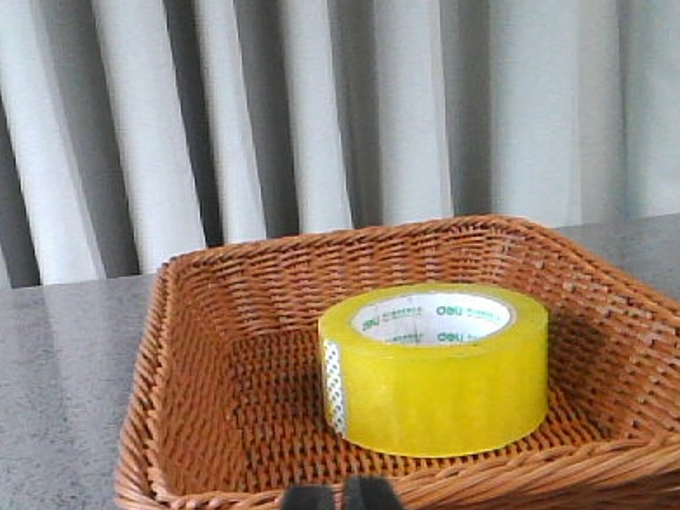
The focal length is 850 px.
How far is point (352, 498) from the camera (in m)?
0.11
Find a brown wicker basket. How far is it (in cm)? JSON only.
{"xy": [673, 415], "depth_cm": 35.4}
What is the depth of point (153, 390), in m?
0.34
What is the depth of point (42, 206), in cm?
71.5
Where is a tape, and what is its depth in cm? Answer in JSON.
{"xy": [433, 369], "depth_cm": 36.5}
